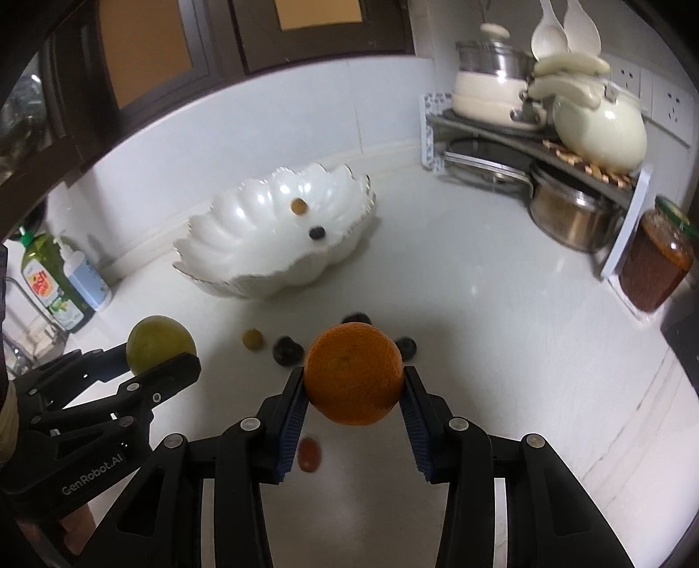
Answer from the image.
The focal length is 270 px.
Operator: If every pixel's x is replaced by image width minus x, does the green fruit @ (158, 338) then sit to the right or left of the blueberry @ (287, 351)?
Robot: Right
Operator: To bring the orange @ (353, 373) toward the green fruit @ (158, 338), should the gripper drag it leftward in the image?
Robot: Yes
